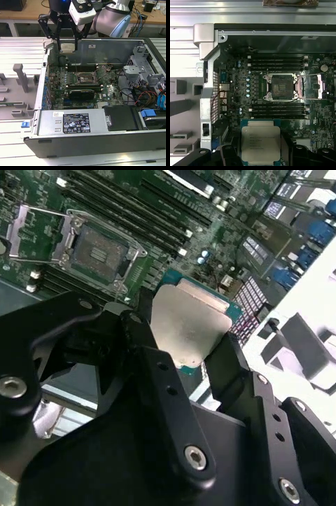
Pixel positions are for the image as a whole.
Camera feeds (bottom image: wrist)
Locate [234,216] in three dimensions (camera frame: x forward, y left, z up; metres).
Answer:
(0.316, -0.077, 0.140)

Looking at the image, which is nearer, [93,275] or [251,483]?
[251,483]

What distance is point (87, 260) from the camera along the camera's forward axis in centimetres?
34.5

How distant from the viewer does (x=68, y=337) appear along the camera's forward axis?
0.319 ft

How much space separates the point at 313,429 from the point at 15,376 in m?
0.098

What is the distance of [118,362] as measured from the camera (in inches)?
3.98

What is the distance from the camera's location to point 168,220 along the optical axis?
319 millimetres

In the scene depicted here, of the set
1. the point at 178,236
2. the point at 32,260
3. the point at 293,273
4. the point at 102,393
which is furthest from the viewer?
the point at 32,260

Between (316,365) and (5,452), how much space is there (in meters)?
0.286

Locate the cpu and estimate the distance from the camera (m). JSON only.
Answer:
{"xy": [190, 320], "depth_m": 0.142}

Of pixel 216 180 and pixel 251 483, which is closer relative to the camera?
pixel 251 483

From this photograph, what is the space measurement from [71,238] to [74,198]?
4.4cm

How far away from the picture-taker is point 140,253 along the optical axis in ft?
1.113

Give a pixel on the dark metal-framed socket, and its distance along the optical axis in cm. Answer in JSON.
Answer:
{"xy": [99, 248], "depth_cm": 33.7}

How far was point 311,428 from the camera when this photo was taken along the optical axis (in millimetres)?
100

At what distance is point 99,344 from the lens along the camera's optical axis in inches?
4.08

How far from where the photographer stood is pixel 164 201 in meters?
0.309

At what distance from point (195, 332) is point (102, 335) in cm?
5.8

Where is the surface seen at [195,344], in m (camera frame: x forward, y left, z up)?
(0.150, -0.015, -0.004)
